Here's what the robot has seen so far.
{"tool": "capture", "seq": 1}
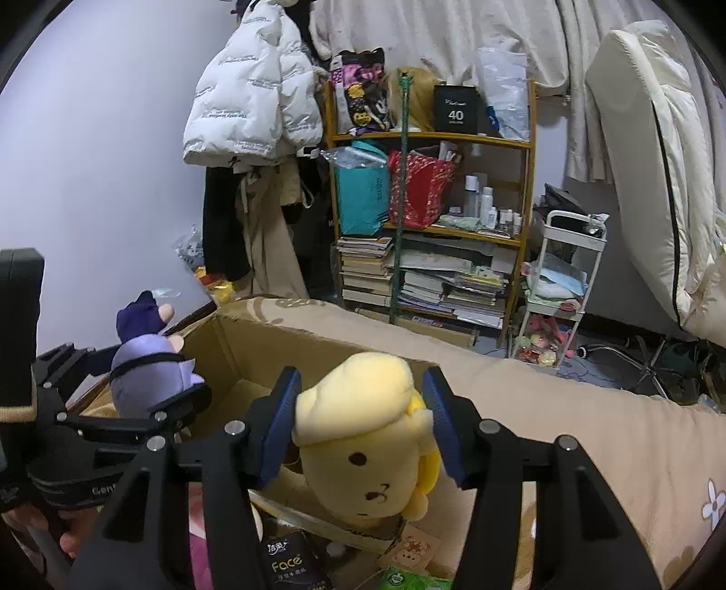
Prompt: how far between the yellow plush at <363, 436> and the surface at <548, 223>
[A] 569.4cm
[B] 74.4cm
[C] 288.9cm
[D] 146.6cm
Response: [B]

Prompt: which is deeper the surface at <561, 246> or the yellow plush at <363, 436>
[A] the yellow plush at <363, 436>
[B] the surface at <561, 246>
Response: [B]

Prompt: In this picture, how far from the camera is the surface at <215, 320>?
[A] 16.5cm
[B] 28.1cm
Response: [B]

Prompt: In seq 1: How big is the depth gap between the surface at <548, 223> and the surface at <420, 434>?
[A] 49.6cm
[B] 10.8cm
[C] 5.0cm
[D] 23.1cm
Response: [A]

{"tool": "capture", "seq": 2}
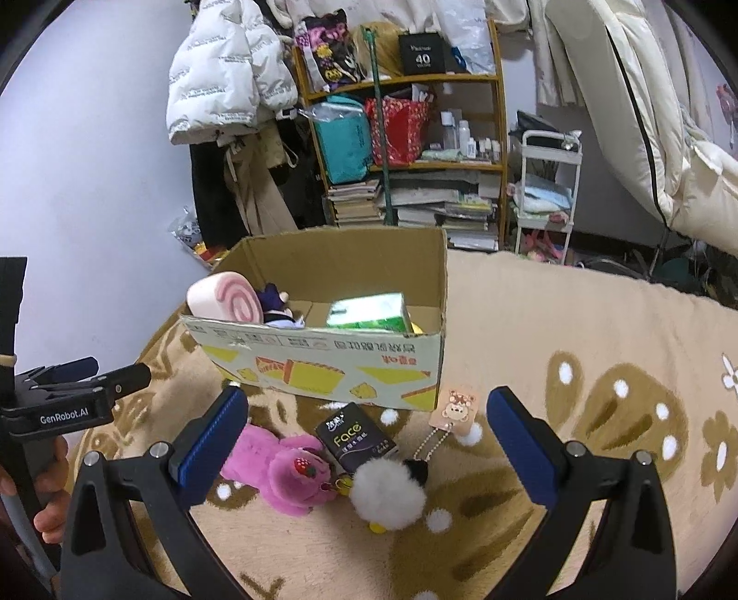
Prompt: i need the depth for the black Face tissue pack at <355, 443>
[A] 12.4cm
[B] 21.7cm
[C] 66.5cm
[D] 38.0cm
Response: [B]

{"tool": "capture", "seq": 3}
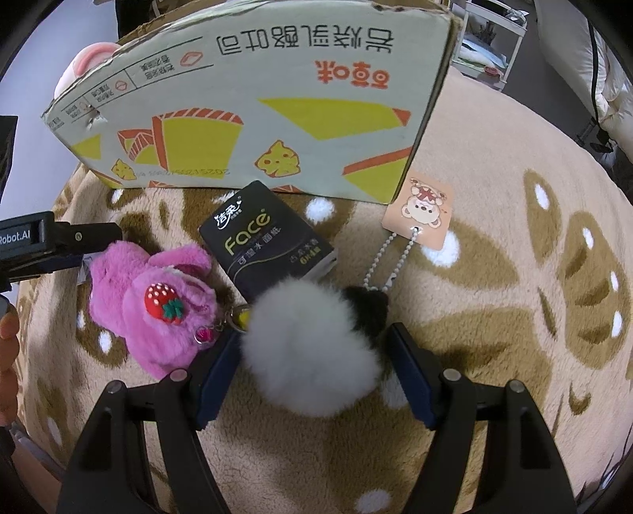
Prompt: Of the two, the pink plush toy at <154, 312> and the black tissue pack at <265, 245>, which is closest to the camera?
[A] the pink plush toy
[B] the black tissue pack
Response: [A]

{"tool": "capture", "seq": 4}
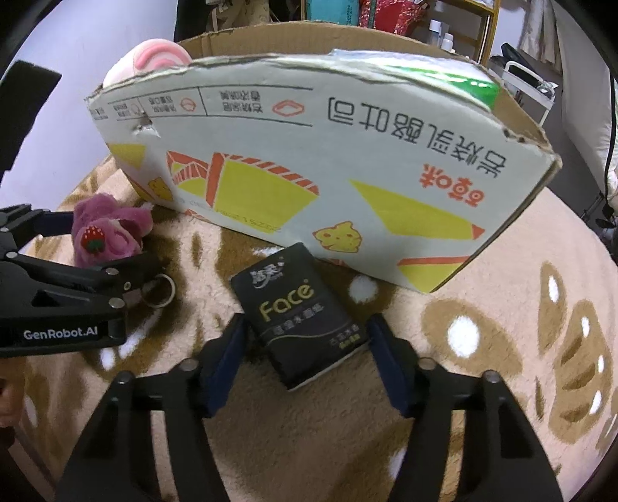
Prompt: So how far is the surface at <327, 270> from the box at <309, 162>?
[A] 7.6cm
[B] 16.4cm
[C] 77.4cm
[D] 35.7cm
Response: [A]

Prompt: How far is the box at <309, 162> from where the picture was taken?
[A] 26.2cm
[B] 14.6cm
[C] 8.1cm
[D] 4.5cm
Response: [C]

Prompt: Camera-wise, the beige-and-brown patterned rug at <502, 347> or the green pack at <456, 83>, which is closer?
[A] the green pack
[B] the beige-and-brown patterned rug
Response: [A]

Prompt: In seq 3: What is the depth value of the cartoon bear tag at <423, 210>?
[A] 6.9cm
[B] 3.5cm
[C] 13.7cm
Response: [C]

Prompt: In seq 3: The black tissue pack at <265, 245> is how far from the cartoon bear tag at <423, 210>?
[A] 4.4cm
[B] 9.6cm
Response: [B]

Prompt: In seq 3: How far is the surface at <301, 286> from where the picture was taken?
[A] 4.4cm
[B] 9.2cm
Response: [B]

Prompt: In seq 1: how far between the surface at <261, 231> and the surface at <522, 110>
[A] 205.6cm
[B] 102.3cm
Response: [B]

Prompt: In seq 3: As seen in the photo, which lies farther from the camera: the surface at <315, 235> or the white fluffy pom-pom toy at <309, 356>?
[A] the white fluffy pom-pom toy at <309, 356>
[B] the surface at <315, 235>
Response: [B]

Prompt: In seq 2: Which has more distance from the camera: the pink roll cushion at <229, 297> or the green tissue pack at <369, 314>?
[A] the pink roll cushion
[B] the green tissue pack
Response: [A]

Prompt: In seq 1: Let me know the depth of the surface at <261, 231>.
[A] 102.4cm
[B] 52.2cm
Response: [A]

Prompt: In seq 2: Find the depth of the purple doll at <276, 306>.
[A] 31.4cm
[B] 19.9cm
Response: [A]

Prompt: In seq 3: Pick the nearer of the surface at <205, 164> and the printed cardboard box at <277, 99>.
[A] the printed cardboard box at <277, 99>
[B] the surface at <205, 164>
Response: [A]

